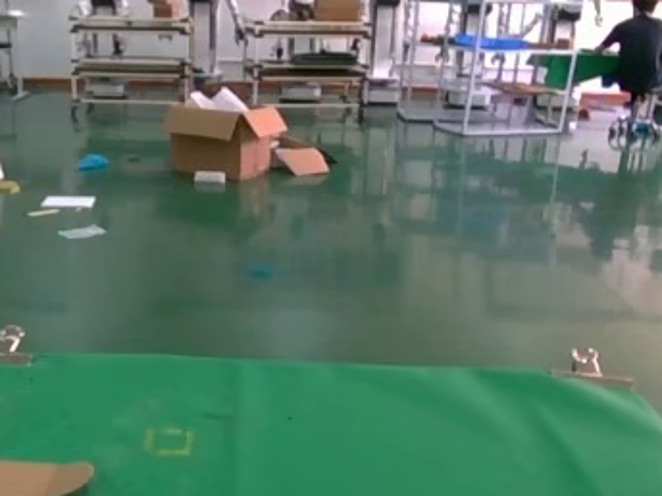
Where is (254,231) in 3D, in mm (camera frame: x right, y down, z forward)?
(-407, -86, 3968)

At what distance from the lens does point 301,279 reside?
3417mm

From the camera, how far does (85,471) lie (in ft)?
1.829

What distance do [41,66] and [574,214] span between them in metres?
5.319

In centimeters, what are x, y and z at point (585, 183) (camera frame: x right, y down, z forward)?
(176.7, -45.5, 552.4)

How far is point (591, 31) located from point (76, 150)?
4.791 meters

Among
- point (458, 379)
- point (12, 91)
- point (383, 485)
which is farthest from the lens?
point (12, 91)

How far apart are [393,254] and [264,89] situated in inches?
151.48

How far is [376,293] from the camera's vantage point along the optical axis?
11.008 ft

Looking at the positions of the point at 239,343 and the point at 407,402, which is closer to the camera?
the point at 407,402

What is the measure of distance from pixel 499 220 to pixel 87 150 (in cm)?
285.7

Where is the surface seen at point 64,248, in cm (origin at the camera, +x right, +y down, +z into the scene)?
(-127.2, 0.6, 348.3)

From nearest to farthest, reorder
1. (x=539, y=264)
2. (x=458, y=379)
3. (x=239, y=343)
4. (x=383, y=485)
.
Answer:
1. (x=383, y=485)
2. (x=458, y=379)
3. (x=239, y=343)
4. (x=539, y=264)

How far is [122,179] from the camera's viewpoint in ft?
15.240

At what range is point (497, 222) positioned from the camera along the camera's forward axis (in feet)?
14.745

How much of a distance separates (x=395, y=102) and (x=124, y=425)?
7187 millimetres

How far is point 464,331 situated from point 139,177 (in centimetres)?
251.2

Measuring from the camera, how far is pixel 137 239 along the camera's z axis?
12.089ft

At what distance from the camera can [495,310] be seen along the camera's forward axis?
10.838 ft

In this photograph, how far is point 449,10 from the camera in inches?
280.90

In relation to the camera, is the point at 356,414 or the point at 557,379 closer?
the point at 356,414

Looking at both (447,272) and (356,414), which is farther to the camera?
(447,272)

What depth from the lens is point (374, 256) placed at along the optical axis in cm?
375.7
